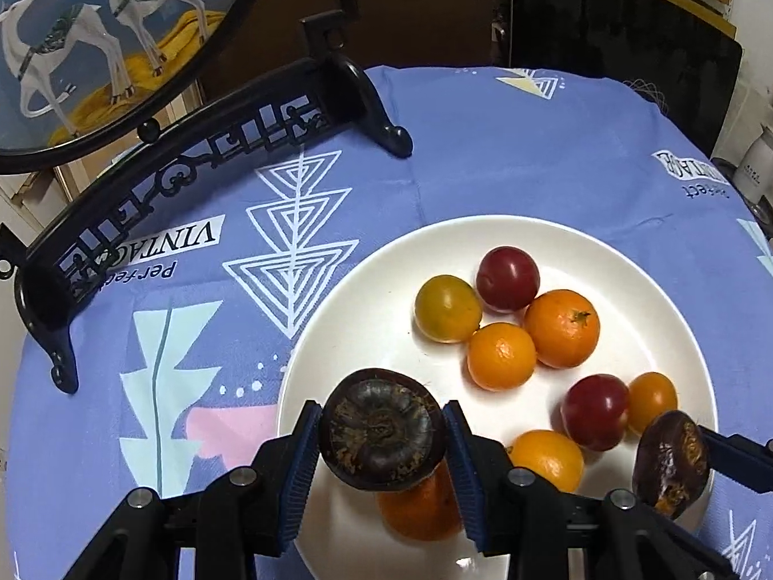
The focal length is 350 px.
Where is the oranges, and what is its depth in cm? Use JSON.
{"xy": [561, 327], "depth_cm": 16.3}
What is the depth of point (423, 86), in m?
0.354
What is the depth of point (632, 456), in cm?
15.7
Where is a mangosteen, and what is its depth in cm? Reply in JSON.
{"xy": [383, 428], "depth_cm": 10.3}
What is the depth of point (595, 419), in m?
0.141
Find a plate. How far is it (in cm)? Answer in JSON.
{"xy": [603, 246], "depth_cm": 19.1}
